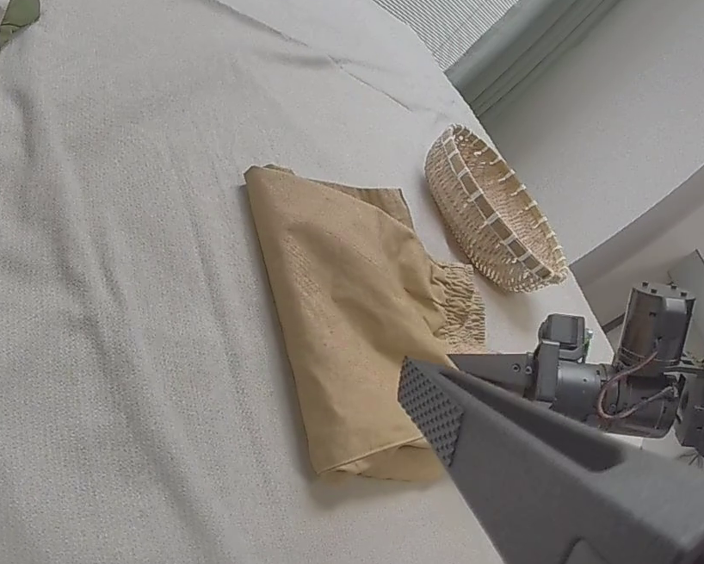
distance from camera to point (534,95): 198.7 centimeters
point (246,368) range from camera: 28.4 centimeters
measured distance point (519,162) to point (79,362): 216.2 centimeters
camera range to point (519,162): 207.5 centimeters
